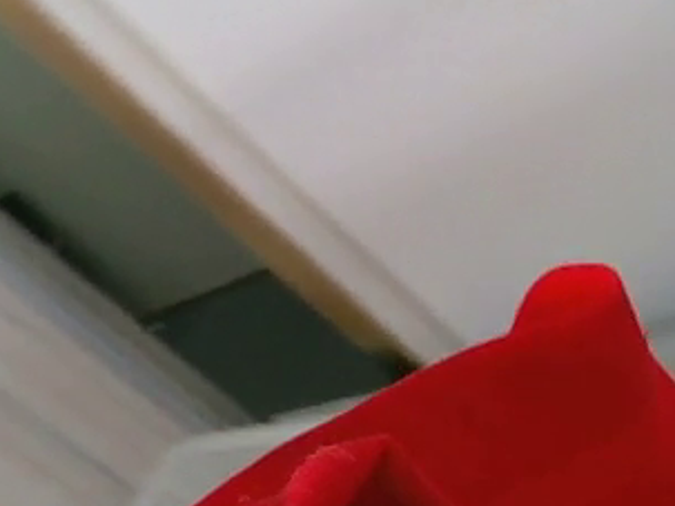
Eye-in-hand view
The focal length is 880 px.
camera range to the surface at [134, 52] (millimeters): 761
the surface at [457, 319] camera depth (millimeters): 894
distance from camera to the surface at [143, 181] (millimeters): 3365
z offset the surface at [261, 362] from the surface at [442, 159] (millimeters): 2300
the surface at [627, 67] depth estimate (millimeters): 600
